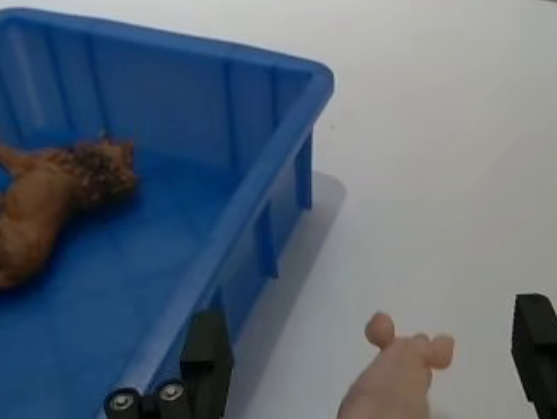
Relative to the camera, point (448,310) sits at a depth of 29.3 centimeters.
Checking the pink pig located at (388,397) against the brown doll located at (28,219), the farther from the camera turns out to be the brown doll.
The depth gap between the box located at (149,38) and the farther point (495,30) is 13.8 centimeters.
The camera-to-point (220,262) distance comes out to 22.4 centimeters.
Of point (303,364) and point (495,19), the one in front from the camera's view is point (303,364).
